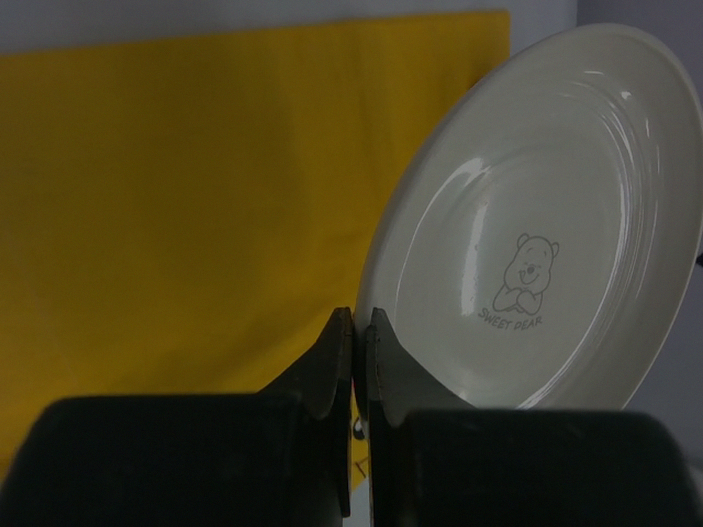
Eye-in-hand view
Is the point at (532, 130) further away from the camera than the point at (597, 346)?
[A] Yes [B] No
[B]
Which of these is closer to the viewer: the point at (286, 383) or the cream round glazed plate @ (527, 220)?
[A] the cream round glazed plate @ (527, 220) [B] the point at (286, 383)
[B]
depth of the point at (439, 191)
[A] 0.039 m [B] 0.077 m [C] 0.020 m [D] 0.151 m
[D]
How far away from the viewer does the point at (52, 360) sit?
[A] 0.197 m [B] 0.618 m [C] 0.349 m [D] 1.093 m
[A]
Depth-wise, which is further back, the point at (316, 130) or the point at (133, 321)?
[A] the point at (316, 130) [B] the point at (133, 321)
[A]
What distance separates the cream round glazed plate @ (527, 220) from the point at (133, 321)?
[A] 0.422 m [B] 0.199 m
[B]
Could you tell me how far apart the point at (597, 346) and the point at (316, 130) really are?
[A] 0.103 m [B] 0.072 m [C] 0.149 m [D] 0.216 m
[D]
